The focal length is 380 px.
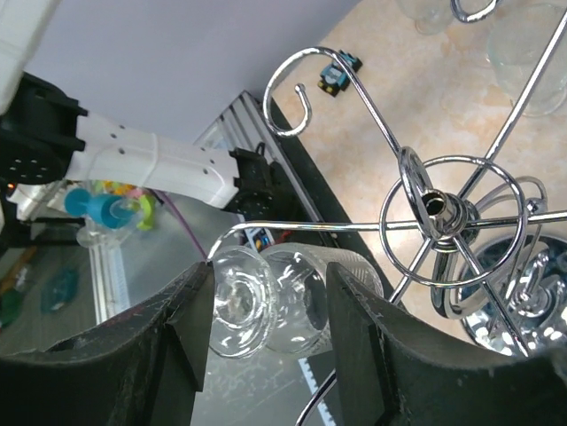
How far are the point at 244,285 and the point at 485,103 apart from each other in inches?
17.38

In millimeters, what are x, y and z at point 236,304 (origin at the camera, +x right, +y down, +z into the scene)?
(-23, 45, 187)

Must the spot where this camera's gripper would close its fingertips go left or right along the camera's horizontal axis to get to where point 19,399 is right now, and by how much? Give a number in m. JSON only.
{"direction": "left", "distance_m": 0.022}

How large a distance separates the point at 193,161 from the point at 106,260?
0.583 m

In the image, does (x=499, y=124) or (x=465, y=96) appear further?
(x=465, y=96)

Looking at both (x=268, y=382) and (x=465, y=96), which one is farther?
(x=268, y=382)

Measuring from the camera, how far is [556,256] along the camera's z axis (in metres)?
0.381

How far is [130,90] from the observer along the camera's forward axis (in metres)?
0.693

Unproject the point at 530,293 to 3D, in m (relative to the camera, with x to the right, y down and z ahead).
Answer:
(0.243, 0.079, 0.377)

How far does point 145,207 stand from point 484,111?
2.237 feet

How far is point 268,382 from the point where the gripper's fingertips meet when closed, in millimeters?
464

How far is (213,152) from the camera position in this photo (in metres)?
0.493

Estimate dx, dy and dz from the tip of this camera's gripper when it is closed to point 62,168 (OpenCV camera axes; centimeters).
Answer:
(-21.2, -6.6, 22.4)

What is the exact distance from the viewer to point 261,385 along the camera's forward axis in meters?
0.559

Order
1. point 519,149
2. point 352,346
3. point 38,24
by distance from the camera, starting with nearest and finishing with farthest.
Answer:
point 352,346 < point 38,24 < point 519,149

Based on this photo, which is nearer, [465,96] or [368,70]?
[465,96]

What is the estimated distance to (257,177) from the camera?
0.514 metres

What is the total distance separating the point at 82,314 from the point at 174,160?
2328mm

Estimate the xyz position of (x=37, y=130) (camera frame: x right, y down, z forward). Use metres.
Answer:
(-0.228, -0.077, 0.348)

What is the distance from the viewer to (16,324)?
9.732 ft

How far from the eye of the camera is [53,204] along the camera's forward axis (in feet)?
4.017

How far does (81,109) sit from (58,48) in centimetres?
29.6

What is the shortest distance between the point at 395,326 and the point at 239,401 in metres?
0.563

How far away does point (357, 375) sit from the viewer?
0.090 metres

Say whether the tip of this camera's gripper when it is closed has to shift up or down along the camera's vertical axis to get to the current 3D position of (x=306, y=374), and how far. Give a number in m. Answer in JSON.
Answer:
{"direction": "down", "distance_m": 0.198}

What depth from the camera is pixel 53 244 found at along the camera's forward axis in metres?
1.801

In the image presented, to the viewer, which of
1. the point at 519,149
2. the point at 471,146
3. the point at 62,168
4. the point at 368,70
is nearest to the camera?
the point at 62,168
